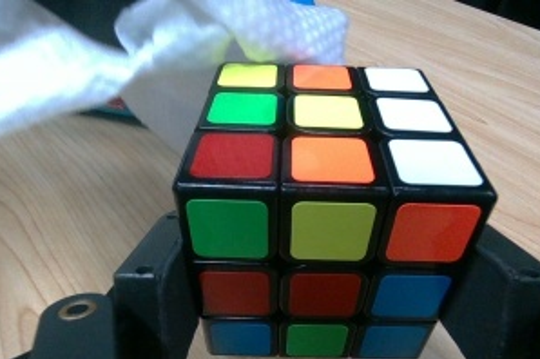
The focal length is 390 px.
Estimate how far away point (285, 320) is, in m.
0.091
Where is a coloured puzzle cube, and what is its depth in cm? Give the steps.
Pixel: (334, 191)
Opposite edges: (177, 208), (487, 214)
Size in pixels = sqrt((487 - 177)**2 + (214 - 208)**2) = 310 px
Physical size ~ 5.7 cm
Distance from the camera = focal length * physical size / size in pixels = 390 * 5.7 / 310 = 7.2 cm
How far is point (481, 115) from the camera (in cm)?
27.2
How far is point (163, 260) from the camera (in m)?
0.073
